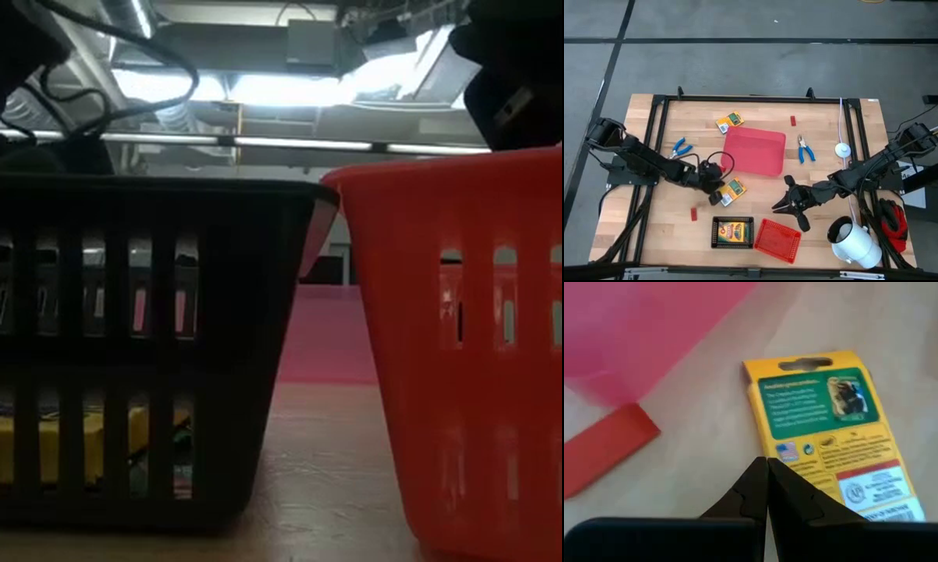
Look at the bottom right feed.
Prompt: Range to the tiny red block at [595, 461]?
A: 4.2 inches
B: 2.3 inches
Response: A

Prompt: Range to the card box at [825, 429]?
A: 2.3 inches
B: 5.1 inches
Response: B

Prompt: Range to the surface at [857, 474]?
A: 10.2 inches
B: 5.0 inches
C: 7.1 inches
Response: B

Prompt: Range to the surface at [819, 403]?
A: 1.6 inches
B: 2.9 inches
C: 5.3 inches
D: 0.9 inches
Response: C

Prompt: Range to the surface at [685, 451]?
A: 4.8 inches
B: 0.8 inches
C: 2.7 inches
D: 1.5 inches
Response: A

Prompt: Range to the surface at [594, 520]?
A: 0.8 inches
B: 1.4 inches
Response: B

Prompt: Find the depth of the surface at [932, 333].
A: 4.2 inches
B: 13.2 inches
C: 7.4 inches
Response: C

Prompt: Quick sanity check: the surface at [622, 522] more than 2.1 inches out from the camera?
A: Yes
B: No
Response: B

